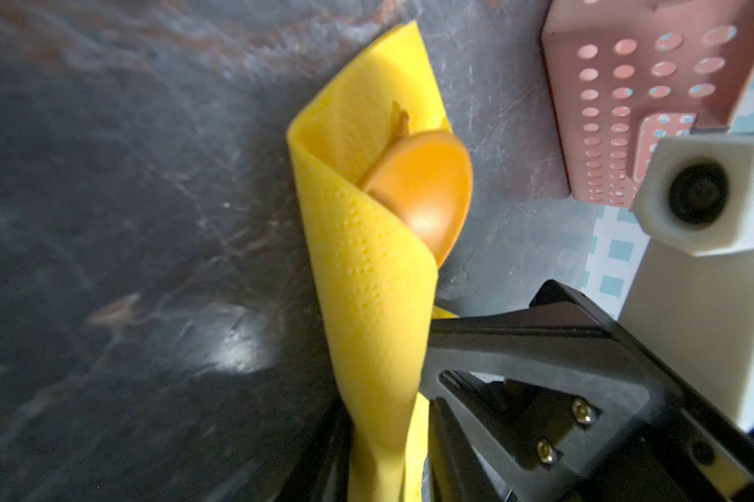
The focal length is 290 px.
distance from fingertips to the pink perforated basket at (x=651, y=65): 7.5in.
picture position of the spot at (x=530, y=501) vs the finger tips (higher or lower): Lower.
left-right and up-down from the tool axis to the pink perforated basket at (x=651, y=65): Right: 5.1in; up: 3.9in.
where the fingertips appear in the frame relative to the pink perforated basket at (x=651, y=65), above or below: Below.
